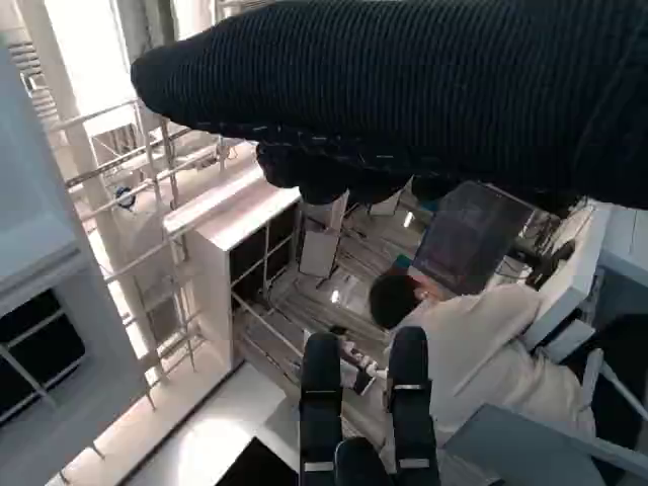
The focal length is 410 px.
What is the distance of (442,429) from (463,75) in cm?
97.1

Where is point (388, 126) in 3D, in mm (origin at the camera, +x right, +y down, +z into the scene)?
(9, -17, 59)

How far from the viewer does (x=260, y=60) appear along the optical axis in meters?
0.063

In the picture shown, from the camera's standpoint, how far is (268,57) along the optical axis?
62 millimetres

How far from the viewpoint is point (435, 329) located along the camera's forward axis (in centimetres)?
87.1

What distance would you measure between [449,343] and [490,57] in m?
0.872

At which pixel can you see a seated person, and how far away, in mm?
(477,354), 836 mm

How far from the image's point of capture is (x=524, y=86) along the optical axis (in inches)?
1.94

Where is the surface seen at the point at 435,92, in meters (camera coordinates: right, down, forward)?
(0.015, -0.020, 0.054)

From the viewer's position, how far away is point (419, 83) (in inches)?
2.15

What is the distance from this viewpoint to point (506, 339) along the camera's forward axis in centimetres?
84.2

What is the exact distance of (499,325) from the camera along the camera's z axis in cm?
85.8

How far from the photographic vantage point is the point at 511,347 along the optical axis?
2.792ft

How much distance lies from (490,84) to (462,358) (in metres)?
0.873

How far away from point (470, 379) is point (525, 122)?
88.3 cm
